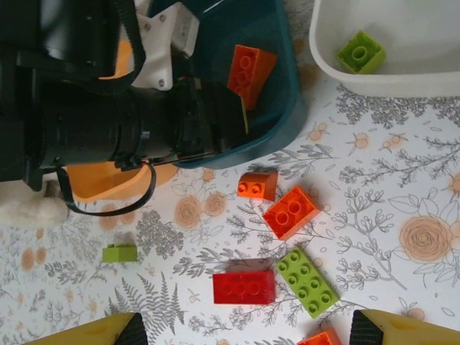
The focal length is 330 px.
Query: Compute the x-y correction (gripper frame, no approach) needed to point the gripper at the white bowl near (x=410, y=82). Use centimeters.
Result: 12.3 right and 5.0 up
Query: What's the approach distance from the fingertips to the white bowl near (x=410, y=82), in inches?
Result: 7.3
